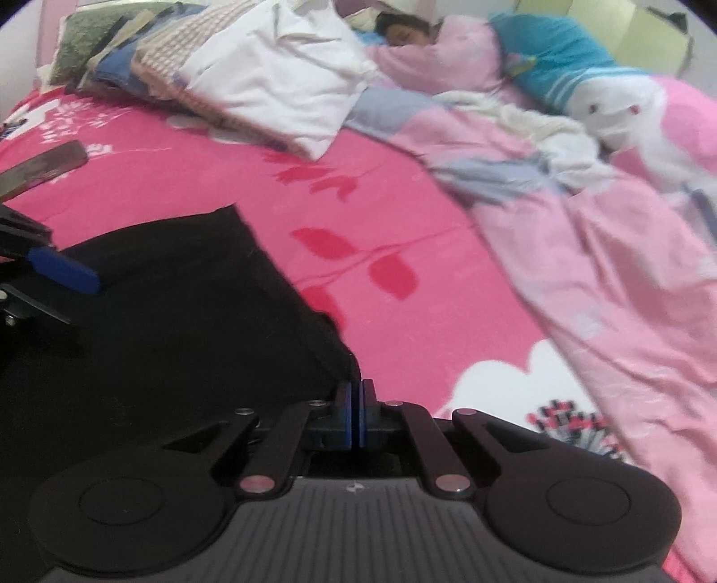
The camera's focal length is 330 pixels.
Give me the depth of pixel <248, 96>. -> 34.5 centimetres from the camera.
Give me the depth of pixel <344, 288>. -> 26.2 centimetres from the camera.
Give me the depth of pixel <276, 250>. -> 26.4 centimetres from the camera.
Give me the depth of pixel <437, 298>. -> 28.5 centimetres from the camera.
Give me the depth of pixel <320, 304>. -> 24.4 centimetres from the camera.
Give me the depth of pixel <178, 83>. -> 32.4 centimetres from the camera.
